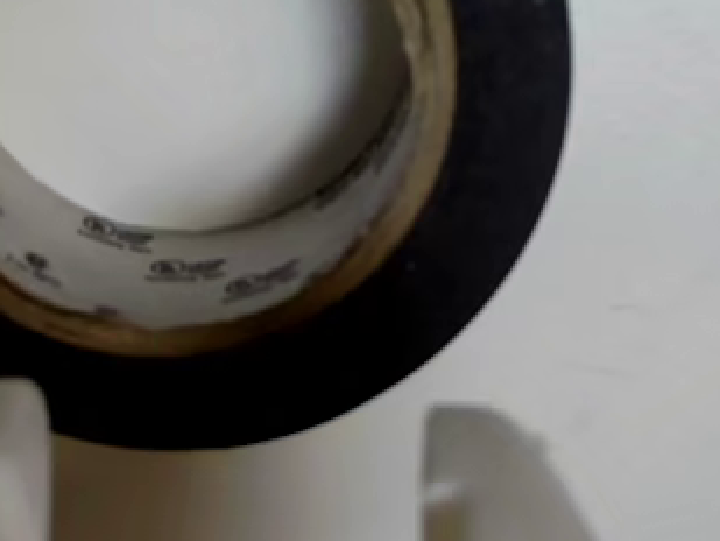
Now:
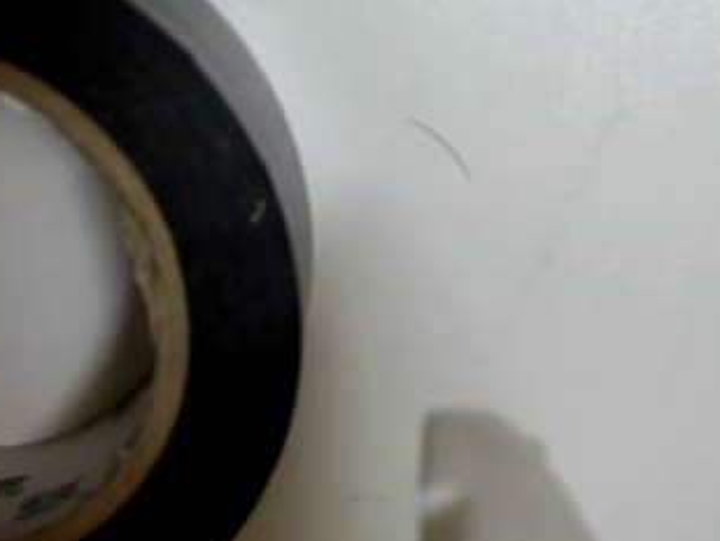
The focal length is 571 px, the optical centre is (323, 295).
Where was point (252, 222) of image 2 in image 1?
moved
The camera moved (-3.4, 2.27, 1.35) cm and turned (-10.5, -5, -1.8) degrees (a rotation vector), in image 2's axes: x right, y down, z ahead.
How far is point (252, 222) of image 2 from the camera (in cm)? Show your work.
Same point in image 1: it moved, so can't triangulate
Estimated depth ≈ 9.1 cm
